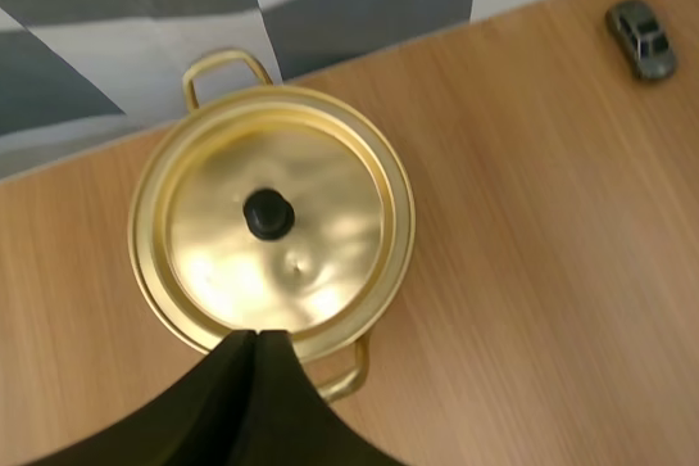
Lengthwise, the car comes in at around 0.069 m.
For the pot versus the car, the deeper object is the car.
